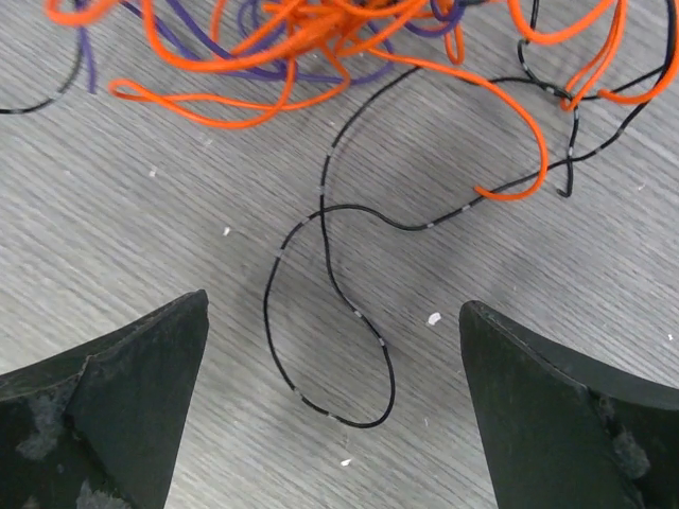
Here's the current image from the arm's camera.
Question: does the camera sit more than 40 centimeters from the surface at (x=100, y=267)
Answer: no

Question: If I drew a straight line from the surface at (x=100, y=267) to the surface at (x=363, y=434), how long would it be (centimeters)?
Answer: Close to 11.5 centimeters.

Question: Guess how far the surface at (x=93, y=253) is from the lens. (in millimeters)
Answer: The depth is 170 millimeters.

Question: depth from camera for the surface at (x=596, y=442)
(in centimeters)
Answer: It's about 7.1 centimeters away.

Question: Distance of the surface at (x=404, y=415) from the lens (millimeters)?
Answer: The depth is 165 millimeters.

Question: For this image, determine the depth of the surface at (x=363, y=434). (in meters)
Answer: Roughly 0.167 meters.

